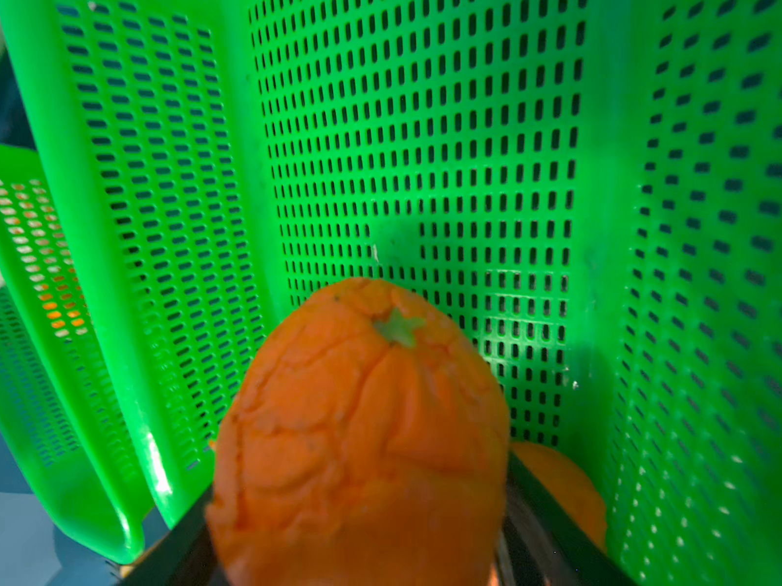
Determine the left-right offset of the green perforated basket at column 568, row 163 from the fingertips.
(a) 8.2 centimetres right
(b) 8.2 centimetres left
a
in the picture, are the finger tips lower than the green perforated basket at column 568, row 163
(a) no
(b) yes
b
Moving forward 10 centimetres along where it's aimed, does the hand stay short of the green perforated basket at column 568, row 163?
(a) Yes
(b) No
b
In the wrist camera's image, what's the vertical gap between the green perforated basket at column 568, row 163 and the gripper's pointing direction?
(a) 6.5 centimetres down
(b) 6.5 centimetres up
b
